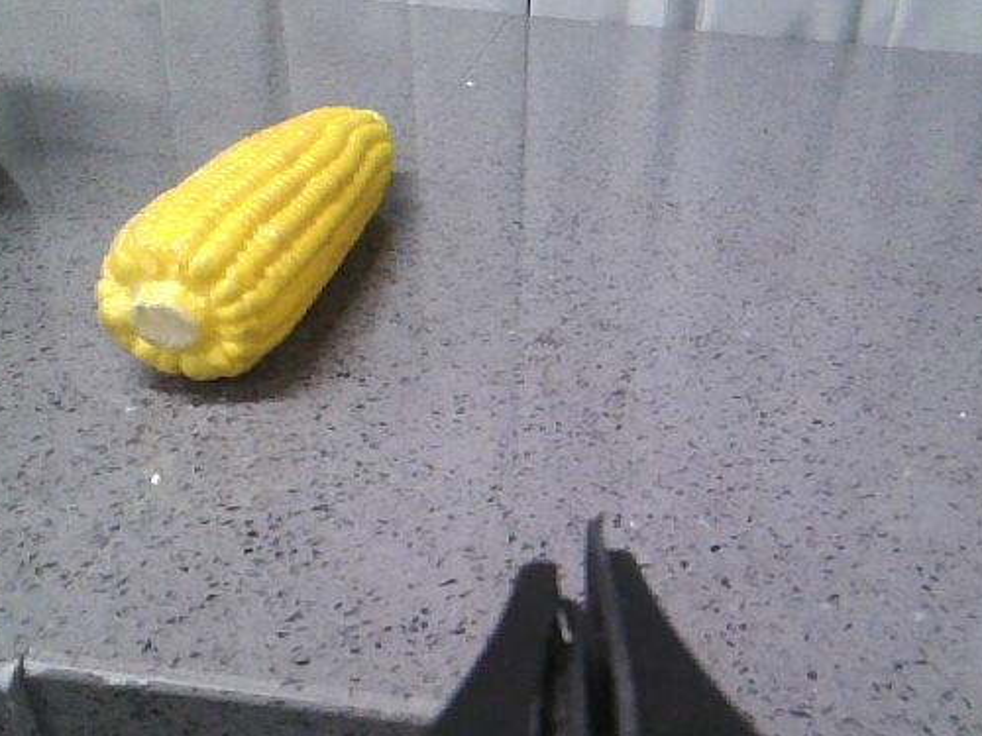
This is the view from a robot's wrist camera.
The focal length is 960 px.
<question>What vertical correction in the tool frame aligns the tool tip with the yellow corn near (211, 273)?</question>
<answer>up 5 millimeters</answer>
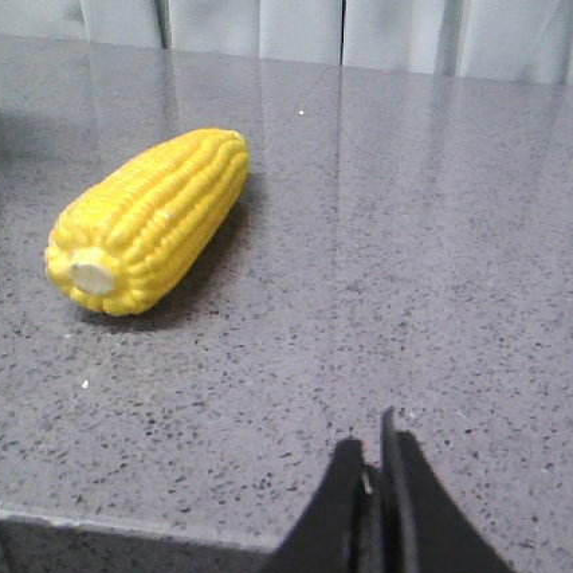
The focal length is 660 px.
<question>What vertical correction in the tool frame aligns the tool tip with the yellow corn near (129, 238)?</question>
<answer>up 6 millimeters</answer>
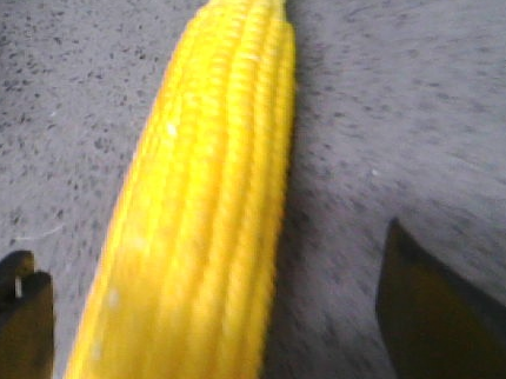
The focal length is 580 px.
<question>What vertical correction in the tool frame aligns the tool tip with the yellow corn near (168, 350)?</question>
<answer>down 29 millimeters</answer>
